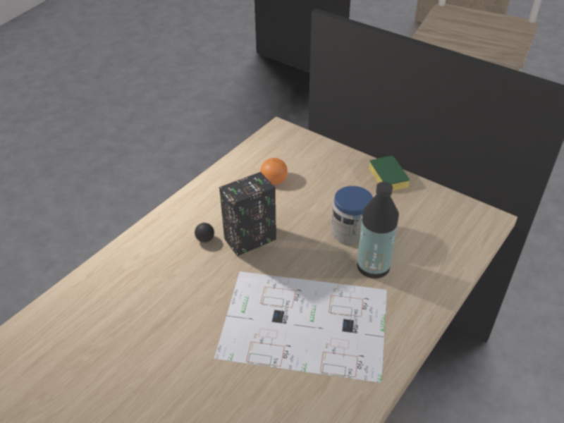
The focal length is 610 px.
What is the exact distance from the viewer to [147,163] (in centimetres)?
258.3

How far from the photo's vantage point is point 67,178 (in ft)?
8.25

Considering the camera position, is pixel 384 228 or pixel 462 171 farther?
pixel 462 171

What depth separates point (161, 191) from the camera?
2452mm

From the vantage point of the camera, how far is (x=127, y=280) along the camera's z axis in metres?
1.23

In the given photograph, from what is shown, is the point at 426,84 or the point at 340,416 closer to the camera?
the point at 340,416

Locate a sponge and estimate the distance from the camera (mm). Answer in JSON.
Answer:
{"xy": [389, 172], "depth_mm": 1429}

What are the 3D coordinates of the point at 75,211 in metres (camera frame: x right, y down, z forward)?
(-0.803, -0.001, 2.369)

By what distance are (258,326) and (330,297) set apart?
15.5 cm

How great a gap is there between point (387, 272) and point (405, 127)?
0.54m

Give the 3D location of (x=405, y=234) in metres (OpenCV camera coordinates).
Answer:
(0.265, 0.049, 1.316)

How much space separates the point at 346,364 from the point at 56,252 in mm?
1468

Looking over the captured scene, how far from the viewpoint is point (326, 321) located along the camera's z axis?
1148mm

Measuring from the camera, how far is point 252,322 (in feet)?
3.76

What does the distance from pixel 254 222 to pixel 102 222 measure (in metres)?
1.25

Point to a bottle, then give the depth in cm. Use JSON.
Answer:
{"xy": [378, 233], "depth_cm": 113.9}

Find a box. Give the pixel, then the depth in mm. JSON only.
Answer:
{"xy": [248, 213], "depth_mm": 1209}

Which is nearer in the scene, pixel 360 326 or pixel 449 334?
pixel 360 326

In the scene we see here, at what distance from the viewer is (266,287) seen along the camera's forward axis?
47.61 inches

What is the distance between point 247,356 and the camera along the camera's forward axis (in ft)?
3.58
